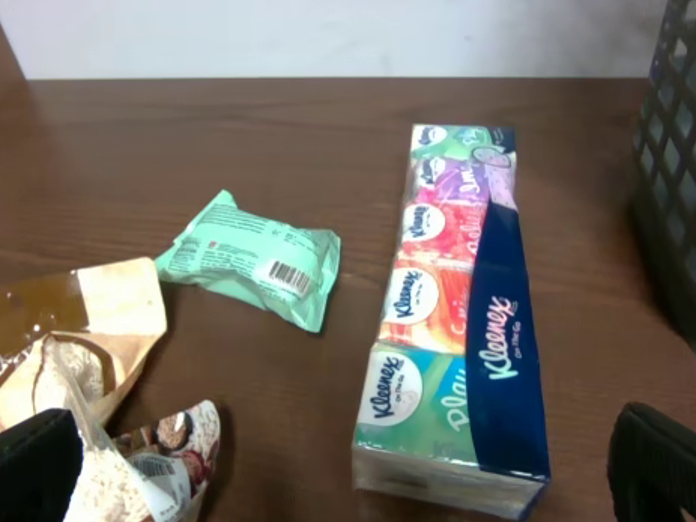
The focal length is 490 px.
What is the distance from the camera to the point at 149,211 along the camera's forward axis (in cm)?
40.4

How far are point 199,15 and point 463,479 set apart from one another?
0.58m

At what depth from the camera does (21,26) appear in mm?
604

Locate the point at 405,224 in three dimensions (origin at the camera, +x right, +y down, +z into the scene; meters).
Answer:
(0.031, -0.020, 0.277)

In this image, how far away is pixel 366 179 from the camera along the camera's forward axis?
427 mm

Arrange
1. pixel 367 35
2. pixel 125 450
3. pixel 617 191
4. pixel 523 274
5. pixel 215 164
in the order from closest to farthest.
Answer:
pixel 125 450
pixel 523 274
pixel 617 191
pixel 215 164
pixel 367 35

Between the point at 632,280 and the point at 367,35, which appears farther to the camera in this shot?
the point at 367,35

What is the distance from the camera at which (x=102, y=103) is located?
58.0 cm

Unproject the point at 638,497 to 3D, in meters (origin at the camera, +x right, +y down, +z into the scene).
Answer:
(0.050, 0.041, 0.087)

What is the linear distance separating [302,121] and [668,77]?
0.32 metres

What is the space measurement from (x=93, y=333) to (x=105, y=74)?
1.654 ft

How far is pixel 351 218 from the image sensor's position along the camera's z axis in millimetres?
385

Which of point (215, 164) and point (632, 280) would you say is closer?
point (632, 280)

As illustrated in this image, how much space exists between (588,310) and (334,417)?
170 millimetres

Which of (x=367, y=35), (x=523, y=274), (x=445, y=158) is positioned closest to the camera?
(x=523, y=274)

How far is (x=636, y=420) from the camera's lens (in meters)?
0.09

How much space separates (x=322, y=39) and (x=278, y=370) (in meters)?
0.44

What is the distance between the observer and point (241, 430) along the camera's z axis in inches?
9.85

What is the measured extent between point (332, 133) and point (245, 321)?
0.26m

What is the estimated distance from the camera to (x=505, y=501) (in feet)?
0.66

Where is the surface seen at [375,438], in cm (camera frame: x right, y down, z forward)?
(1.0, 6.9, 19.1)

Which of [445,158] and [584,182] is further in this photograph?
[584,182]

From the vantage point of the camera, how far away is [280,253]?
0.29 meters
